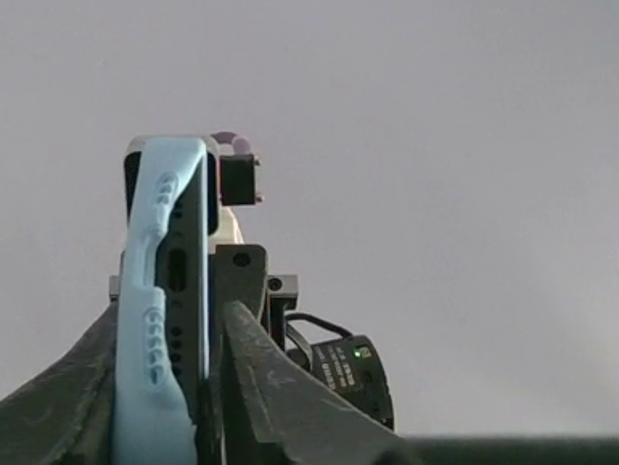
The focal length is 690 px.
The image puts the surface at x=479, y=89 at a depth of 831 mm.
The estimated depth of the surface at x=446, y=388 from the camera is 849 mm.
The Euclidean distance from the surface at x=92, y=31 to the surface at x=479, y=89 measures 451 mm.
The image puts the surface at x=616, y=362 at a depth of 873 mm.
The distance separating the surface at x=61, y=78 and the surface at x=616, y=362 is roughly 727 mm.
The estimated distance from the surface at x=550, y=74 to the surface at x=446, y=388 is 380 mm.
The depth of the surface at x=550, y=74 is 839 mm.
